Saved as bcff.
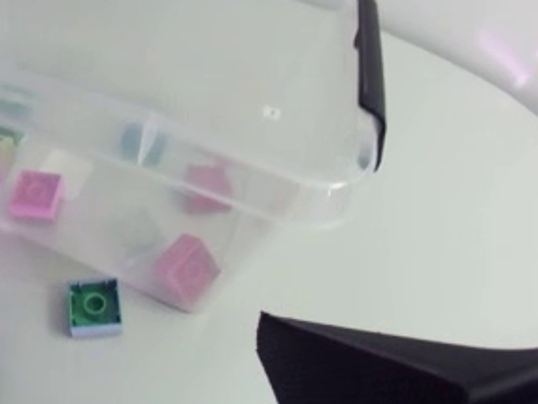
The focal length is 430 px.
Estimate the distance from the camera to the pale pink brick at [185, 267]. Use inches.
8.8
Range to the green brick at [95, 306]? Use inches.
9.4
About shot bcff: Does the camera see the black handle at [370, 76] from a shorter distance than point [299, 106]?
Yes
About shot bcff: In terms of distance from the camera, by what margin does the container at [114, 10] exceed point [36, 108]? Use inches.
6.0
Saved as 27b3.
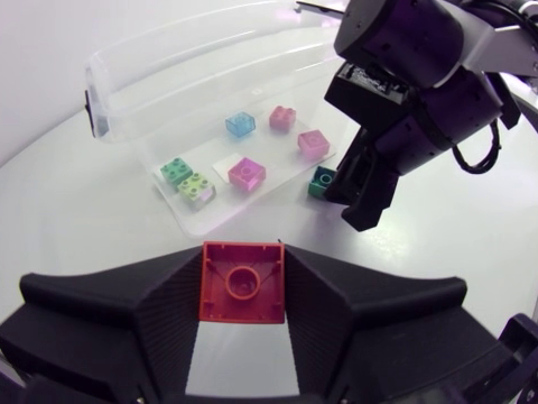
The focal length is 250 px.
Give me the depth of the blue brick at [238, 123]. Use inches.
6.7
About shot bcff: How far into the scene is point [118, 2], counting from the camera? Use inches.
10.4
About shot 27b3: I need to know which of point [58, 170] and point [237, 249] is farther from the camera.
point [58, 170]
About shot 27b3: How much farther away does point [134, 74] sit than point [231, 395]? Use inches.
2.1
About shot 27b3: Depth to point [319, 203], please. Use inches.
11.5
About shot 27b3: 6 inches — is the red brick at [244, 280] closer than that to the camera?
Yes
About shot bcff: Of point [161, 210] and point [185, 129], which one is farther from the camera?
point [161, 210]
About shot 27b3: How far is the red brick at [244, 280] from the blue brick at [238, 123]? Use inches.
4.4
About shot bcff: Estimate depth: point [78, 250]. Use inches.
9.8
